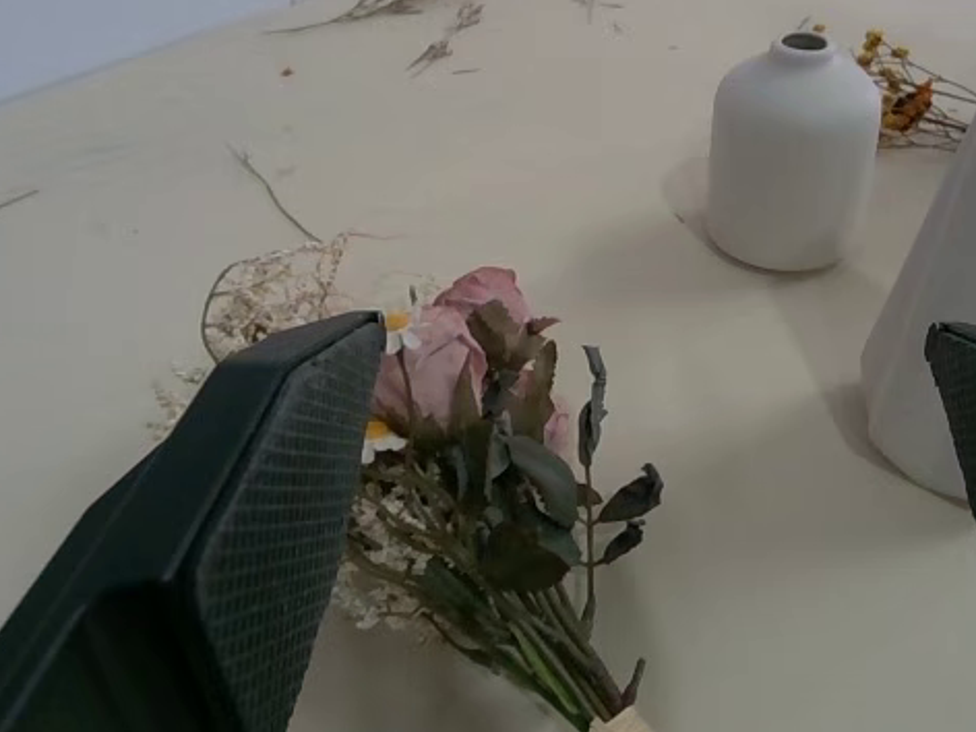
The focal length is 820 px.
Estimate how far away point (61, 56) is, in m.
0.579
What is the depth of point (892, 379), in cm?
26.8
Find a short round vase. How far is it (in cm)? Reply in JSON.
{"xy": [797, 112], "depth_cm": 33.1}
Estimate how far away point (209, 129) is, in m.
0.505
